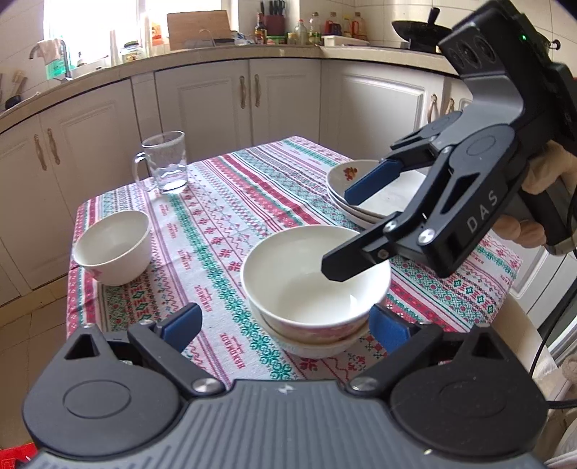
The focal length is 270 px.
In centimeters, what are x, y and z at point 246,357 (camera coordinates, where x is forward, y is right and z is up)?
(21.5, -3.4, -9.8)

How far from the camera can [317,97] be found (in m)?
1.15

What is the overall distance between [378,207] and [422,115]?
634 mm

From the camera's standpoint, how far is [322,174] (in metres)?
0.49

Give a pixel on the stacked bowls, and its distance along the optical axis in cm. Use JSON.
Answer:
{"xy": [314, 285], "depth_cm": 23.4}

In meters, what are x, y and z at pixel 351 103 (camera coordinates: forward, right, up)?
(1.018, 0.283, 0.598)

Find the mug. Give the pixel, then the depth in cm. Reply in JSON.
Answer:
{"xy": [164, 162], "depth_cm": 41.0}

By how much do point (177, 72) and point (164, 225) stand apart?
745 millimetres

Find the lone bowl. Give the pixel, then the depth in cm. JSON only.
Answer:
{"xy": [114, 245], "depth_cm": 30.5}

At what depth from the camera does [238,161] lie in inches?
21.46

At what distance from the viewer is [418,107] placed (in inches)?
30.00

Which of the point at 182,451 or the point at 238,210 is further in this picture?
the point at 238,210

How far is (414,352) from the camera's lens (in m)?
0.07

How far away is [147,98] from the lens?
0.77m

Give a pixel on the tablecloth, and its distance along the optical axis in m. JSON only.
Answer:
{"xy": [224, 217], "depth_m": 0.385}

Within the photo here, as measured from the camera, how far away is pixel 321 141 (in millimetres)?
1286

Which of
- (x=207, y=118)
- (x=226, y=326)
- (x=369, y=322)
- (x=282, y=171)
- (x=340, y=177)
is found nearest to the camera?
(x=369, y=322)

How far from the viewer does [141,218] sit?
304 mm

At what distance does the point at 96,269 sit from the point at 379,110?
104.2cm

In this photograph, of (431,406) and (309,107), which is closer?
(431,406)

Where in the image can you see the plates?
(379,195)

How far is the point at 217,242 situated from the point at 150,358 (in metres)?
0.27
